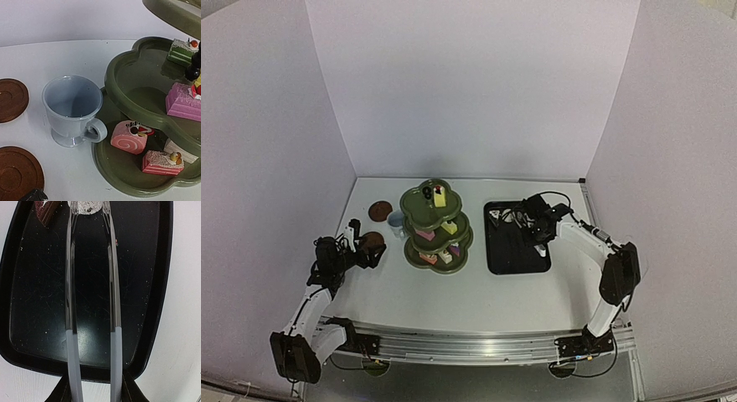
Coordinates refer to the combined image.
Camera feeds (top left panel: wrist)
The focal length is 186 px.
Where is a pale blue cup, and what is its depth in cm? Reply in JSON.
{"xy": [71, 110], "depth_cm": 31.2}
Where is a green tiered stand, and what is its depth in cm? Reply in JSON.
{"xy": [141, 90], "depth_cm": 24.6}
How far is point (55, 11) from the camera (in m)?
0.442
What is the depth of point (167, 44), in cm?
33.7
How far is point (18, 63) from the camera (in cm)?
39.7
